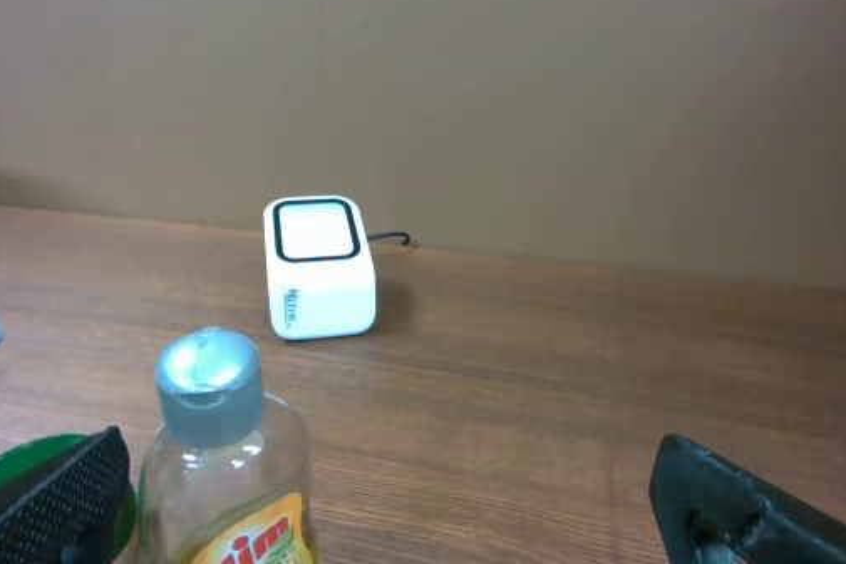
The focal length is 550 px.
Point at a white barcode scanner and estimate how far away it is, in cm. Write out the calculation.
Location: (319, 261)
Opposite edges: (266, 270), (372, 263)
Size in pixels = sqrt((372 - 266)^2 + (270 - 263)^2) = 106 px
Real size: about 8.9 cm
Depth = focal length * real size / size in pixels = 550 * 8.9 / 106 = 46.2 cm
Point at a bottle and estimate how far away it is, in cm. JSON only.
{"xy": [225, 466], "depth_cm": 16.8}
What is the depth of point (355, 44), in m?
0.575
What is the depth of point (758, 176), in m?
0.549
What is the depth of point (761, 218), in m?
0.566
